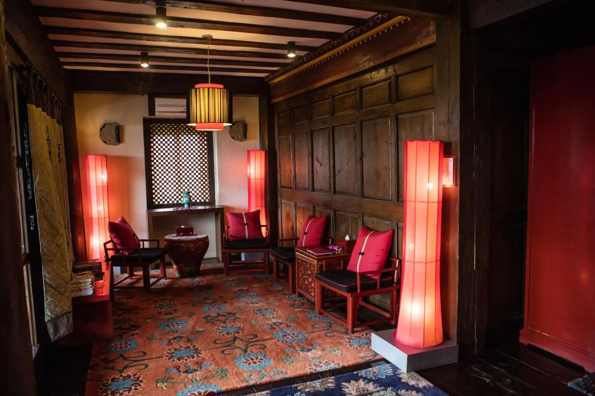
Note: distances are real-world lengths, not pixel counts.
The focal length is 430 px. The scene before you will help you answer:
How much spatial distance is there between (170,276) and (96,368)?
9.53 feet

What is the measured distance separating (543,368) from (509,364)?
9.1 inches

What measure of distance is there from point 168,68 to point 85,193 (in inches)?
92.8

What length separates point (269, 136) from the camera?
22.2ft

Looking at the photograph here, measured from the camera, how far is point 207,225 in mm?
7293

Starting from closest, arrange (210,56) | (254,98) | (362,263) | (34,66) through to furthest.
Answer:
(34,66) → (362,263) → (210,56) → (254,98)

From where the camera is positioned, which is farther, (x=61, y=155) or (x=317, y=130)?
(x=317, y=130)

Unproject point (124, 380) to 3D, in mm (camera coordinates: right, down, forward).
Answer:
(-1248, 1318, 3111)

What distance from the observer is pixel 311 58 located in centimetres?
525

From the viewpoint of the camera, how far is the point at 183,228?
632cm

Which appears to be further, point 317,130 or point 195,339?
point 317,130

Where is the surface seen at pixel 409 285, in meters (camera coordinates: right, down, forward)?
(0.85, 0.67, 3.27)

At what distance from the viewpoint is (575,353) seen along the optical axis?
3.23 metres

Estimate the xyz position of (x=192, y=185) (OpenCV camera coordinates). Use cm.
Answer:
(-177, -22, 725)

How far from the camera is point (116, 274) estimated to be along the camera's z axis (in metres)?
6.50

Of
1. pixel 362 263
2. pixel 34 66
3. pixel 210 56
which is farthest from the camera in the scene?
pixel 210 56

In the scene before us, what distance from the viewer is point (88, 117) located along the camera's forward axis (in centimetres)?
647

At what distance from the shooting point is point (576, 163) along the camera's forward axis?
3.20 meters

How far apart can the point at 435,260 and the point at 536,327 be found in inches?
45.4

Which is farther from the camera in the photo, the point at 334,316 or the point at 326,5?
the point at 334,316

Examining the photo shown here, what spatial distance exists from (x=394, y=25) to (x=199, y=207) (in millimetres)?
4399

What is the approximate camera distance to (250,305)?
4773 millimetres

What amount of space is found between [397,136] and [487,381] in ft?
7.09
